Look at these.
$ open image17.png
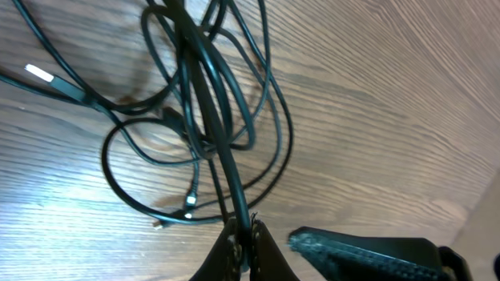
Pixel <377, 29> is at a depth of 30.3cm.
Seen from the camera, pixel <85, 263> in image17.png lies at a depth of 24.7cm.
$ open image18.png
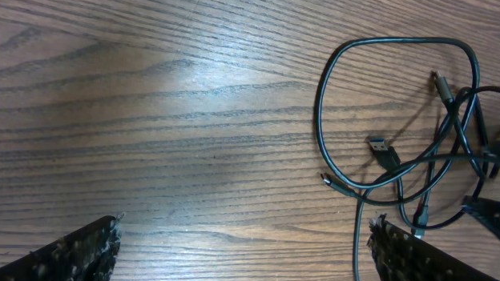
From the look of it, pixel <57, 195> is 16.4cm from the camera.
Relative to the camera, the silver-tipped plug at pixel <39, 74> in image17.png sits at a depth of 18.0cm.
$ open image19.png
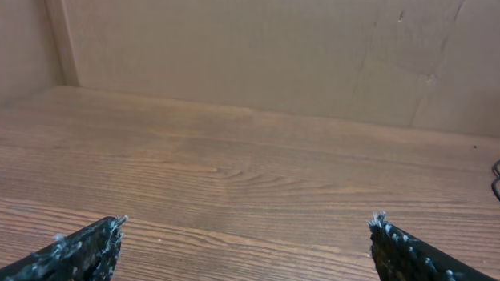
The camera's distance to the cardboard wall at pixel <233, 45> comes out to 56.6cm.
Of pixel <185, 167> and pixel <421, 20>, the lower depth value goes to pixel <185, 167>.
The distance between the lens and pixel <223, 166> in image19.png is 41.3cm.
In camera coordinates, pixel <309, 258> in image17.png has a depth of 14.8cm.
